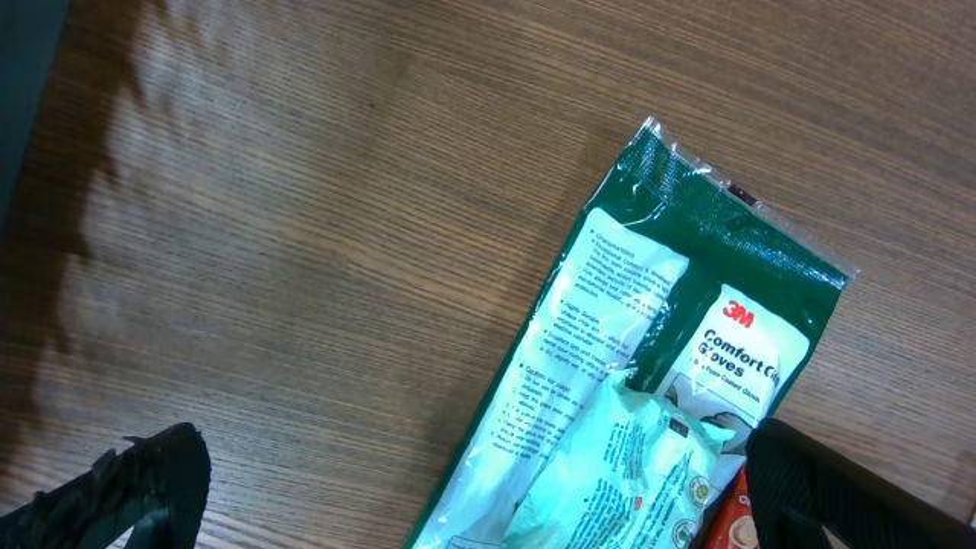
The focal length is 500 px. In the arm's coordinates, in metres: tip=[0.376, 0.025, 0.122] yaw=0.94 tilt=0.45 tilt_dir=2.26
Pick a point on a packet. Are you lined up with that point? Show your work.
Packet: pixel (618, 494)
Where the gripper would land: (451, 341)
Gap right in the picture ≈ 0.066 m
Gap up in the picture ≈ -0.056 m
Picture right, in the arm's axes = (cos(yaw), sin(yaw)) = (cos(0.94), sin(0.94)) = (0.590, 0.808)
Picture up, in the arm's axes = (-sin(yaw), cos(yaw)) = (-0.808, 0.590)
Move = gap right × picture right + gap up × picture up = 0.066 × (0.590, 0.808) + (-0.056) × (-0.808, 0.590) = (0.084, 0.020) m
Goal = tip + move = (0.376, 0.025) + (0.084, 0.020) = (0.460, 0.045) m
Distance to move = √(0.084² + 0.020²) = 0.086 m
Lined up (within 0.02 m)? 0.086 ≥ 0.02, so no
